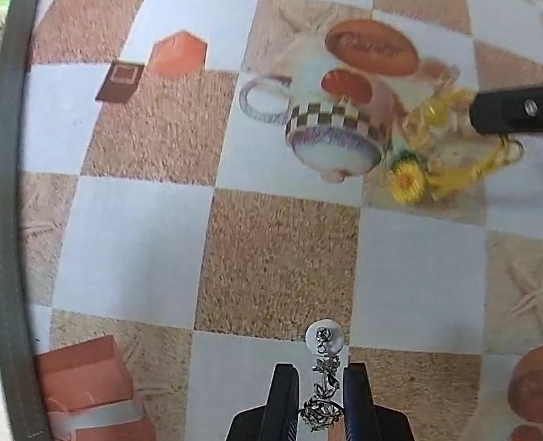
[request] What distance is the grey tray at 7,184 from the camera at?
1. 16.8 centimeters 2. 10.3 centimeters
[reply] 1
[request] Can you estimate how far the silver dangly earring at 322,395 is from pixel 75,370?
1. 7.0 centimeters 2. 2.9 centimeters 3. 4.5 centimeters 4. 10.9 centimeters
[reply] 4
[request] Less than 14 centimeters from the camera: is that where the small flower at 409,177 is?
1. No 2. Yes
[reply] 1
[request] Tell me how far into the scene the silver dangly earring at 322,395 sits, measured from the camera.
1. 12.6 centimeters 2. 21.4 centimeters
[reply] 1
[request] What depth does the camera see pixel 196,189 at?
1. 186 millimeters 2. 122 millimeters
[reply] 1
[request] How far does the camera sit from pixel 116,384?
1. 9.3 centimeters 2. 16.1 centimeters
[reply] 2
